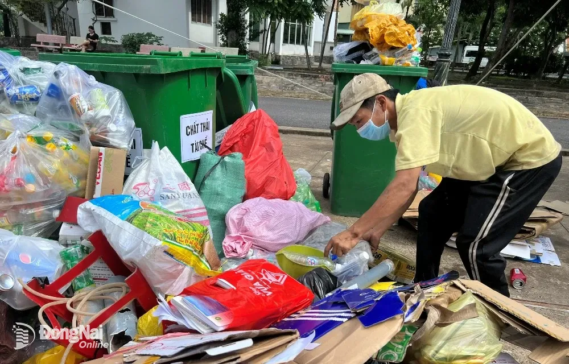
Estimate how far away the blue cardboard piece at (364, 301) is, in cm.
156.6
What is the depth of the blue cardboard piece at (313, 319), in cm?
154.7
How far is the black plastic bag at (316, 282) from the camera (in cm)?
197.1
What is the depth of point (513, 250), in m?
3.072
